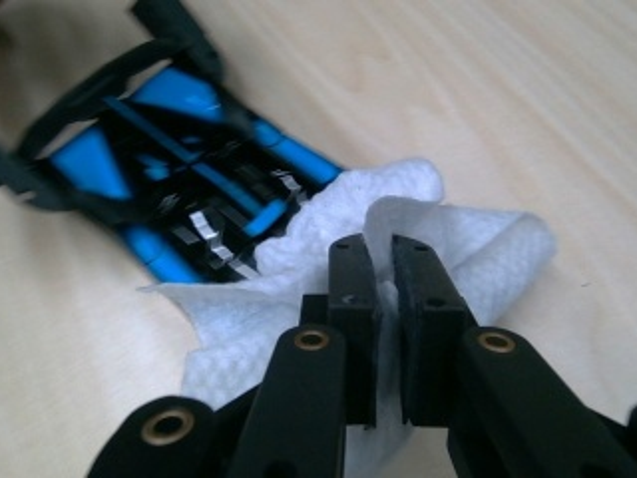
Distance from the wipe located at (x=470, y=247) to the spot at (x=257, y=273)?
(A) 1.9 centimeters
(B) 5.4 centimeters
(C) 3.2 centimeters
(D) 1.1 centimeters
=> B
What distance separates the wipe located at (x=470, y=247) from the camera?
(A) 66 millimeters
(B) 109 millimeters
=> B
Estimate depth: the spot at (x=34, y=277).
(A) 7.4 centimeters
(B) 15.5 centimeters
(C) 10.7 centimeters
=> B
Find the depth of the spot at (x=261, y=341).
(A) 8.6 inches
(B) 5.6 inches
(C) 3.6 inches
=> C
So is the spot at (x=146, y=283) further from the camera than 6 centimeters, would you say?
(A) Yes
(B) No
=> A
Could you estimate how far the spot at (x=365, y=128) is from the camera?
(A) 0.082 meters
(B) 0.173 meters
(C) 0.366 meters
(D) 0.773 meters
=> B
